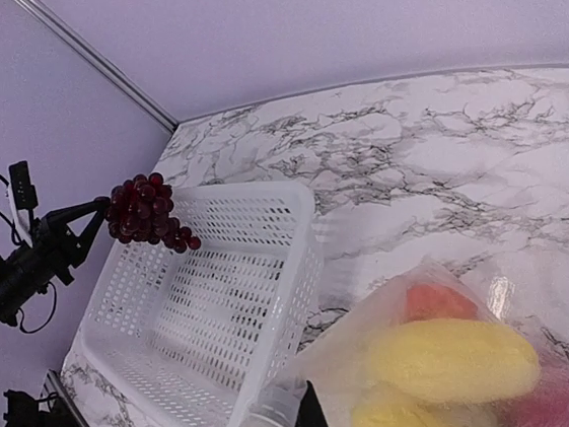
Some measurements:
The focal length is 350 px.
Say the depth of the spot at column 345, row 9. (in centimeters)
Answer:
Around 43.9 centimeters.
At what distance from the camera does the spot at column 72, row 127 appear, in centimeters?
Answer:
Around 72.2 centimeters.
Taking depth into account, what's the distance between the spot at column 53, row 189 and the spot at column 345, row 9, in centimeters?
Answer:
Around 71.4 centimeters.
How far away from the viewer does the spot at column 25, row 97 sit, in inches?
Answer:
Around 24.5 inches.
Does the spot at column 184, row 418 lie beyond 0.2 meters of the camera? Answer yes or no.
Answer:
Yes.
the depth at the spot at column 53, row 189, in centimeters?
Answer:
Around 69.1 centimeters.
